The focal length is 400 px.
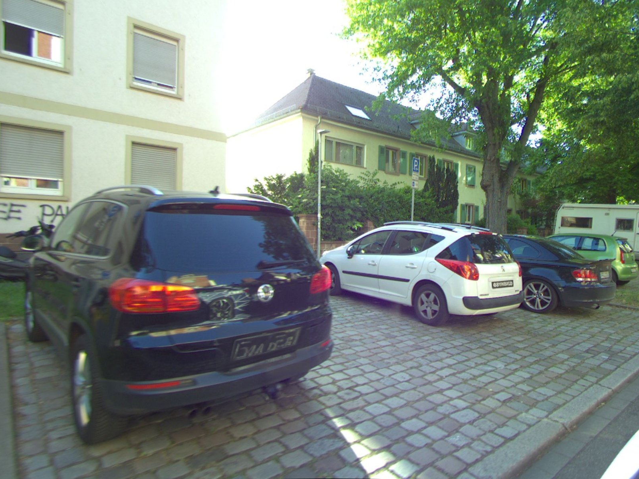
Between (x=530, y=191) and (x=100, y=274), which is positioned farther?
(x=530, y=191)

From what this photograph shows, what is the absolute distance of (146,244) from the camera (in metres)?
2.41

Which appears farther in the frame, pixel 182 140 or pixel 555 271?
pixel 182 140

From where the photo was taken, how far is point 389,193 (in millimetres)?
17449

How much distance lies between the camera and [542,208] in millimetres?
33430

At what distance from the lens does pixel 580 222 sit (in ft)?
68.8

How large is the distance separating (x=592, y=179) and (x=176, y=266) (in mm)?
28761

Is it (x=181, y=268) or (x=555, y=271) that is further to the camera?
(x=555, y=271)

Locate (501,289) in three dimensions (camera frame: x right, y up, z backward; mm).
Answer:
(2712, -719, -5804)

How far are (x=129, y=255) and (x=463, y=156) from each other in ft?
93.0

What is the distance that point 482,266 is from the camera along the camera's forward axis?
5.59 metres

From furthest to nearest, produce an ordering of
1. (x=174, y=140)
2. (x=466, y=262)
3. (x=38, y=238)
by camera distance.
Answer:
(x=174, y=140), (x=466, y=262), (x=38, y=238)

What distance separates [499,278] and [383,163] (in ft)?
57.7

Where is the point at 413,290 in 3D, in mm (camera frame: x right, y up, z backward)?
(1516, -783, -6298)

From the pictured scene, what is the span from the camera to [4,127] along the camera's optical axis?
9.27 metres

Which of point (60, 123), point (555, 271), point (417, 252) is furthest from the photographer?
point (60, 123)

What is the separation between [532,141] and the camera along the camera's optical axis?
16.1 metres

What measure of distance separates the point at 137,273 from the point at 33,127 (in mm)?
9628

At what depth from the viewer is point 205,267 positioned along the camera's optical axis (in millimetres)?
2374

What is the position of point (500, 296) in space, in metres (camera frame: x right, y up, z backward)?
(2.66, -0.81, -5.75)

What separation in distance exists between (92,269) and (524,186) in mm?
37766

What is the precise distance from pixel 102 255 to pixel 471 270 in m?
4.56

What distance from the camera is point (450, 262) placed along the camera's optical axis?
5753mm
